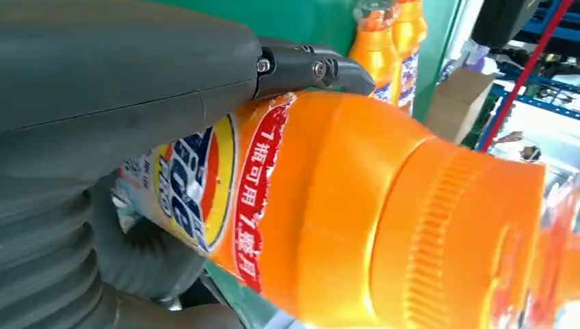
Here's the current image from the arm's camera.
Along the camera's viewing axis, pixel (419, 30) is 47.0 centimeters out.
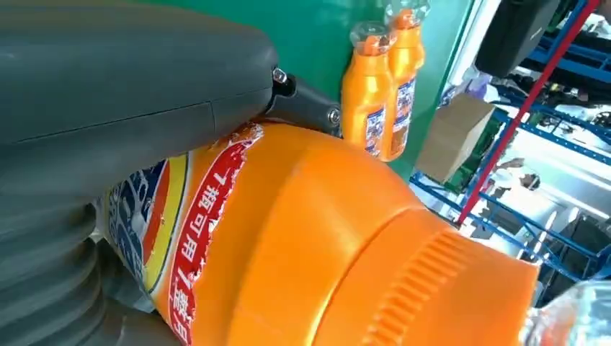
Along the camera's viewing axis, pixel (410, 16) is 44.7 centimeters out.
